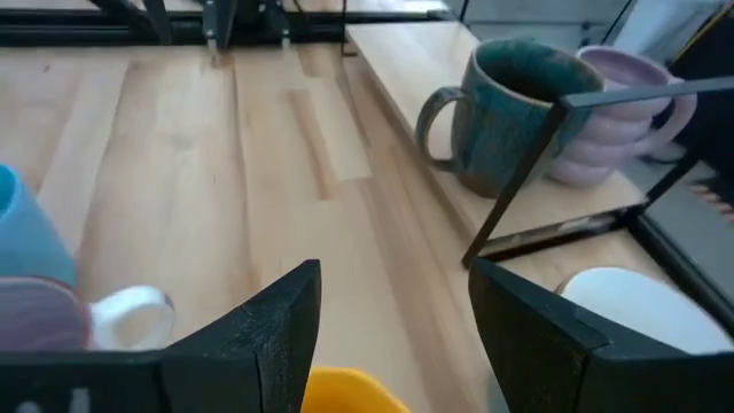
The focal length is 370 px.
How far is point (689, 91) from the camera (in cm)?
23.5
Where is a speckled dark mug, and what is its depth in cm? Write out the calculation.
Location: (521, 73)
Edges: (441, 168), (557, 50)
Size in pixels = sqrt((557 - 441)^2 + (168 - 50)^2) = 165 px
Real size: about 13.6 cm
Depth = focal length * real size / size in pixels = 370 * 13.6 / 165 = 30.5 cm
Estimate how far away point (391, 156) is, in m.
0.436
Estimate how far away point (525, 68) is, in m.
0.319
